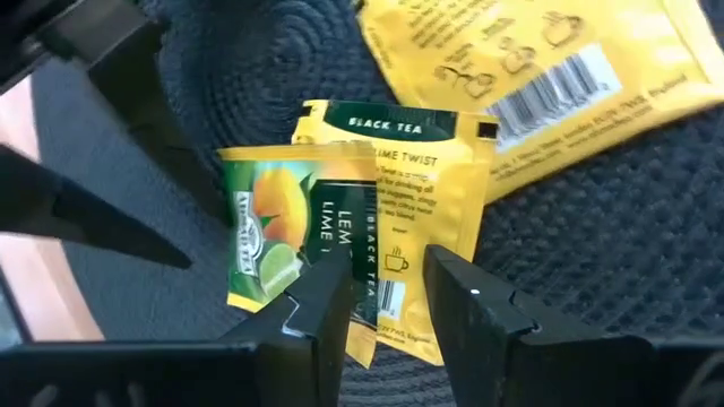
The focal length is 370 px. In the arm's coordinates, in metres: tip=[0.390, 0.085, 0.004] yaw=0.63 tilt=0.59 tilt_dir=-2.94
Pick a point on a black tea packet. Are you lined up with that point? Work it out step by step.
Black tea packet: at (407, 193)
Spot straight below the gripper: (400, 263)
Offset right in the picture ≈ 0.002 m
Offset up in the picture ≈ 0.021 m
Picture right, in the arm's axes = (cos(yaw), sin(yaw)) = (cos(0.63), sin(0.63)) = (0.808, 0.589)
Picture up, in the arm's axes = (-sin(yaw), cos(yaw)) = (-0.589, 0.808)
Move = offset right * picture right + offset up * picture up = 0.002 * (0.808, 0.589) + 0.021 * (-0.589, 0.808) = (-0.011, 0.018) m
New position = tip + move = (0.390, 0.085) + (-0.011, 0.018) = (0.379, 0.103) m
Length of the move = sqrt((-0.011)^2 + 0.018^2) = 0.021 m
Lined up (within 0.02 m)? 0.021 >= 0.02, so no
